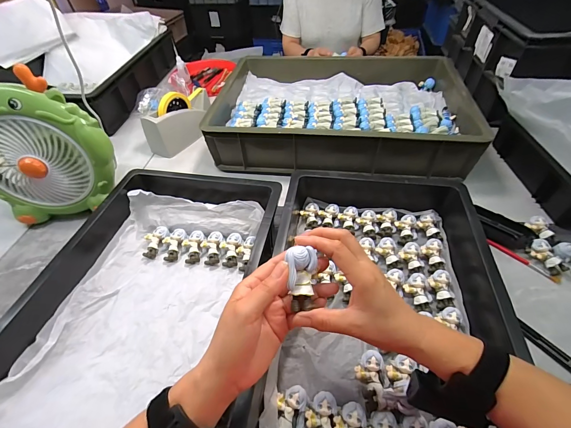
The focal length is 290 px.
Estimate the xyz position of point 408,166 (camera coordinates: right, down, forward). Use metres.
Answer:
(0.255, -0.098, 0.599)

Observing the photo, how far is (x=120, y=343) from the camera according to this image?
1.324 feet

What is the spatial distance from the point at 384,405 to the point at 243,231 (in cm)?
32.3

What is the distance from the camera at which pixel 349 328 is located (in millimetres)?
261

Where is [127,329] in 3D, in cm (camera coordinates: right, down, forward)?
(-22.8, 16.6, 41.6)

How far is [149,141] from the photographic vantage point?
68.9cm

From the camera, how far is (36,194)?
0.532 meters

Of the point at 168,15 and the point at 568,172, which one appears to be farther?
the point at 168,15

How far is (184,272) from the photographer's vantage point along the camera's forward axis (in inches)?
18.85

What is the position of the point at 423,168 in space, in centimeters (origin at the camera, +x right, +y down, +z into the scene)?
(28.1, -9.2, 58.8)

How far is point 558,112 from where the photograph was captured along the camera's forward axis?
49.4 cm

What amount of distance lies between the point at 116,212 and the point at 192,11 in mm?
1844

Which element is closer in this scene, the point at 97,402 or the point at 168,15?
the point at 97,402

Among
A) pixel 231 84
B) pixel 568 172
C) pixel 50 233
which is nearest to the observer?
pixel 568 172

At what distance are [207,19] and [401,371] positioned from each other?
2177 millimetres

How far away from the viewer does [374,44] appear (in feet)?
3.445

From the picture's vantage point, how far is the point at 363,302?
0.261m

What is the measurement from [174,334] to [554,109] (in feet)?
2.367

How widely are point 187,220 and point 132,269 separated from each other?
0.121 m

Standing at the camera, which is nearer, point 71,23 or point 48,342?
point 48,342

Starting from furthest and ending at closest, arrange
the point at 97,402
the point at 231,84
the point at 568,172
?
the point at 231,84 > the point at 568,172 > the point at 97,402

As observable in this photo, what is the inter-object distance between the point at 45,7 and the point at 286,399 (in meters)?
1.254

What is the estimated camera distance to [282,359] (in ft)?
1.285
